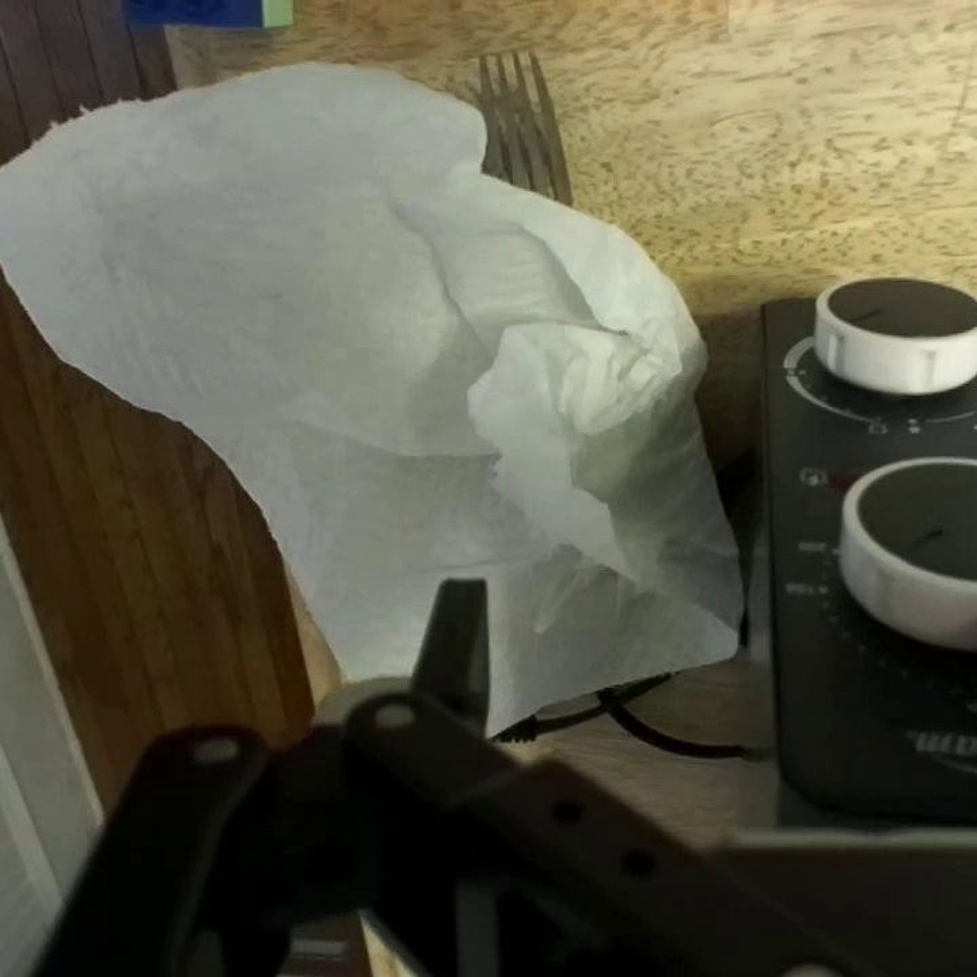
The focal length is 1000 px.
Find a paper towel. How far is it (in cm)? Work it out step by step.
Pixel: (410, 337)
Edge pixels: (167, 97), (678, 668)
Size in the image = √((678 − 167)² + (668 − 97)²) = 766 px
Physical size ≈ 24.0 cm
Distance from the camera = focal length × physical size / size in the image = 1000 × 24.0 / 766 = 31.3 cm
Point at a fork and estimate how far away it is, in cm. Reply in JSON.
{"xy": [525, 147], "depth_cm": 30.9}
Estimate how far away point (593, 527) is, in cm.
24.3
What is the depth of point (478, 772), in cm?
9.9
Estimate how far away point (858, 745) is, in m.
0.158
